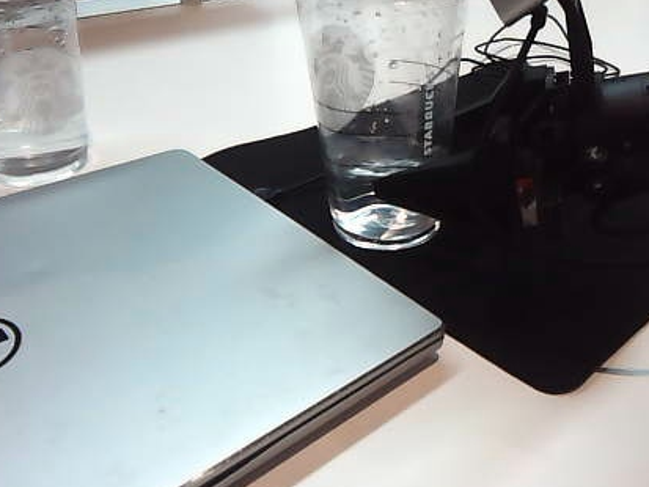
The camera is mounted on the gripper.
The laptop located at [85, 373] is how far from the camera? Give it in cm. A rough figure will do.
29 cm.
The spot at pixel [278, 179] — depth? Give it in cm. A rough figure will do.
46 cm.
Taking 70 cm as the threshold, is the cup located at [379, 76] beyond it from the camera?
No.
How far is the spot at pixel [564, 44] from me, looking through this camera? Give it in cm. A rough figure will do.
73 cm.
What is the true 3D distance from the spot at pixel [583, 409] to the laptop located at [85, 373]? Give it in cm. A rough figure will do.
21 cm.
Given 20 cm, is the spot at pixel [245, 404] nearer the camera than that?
No.
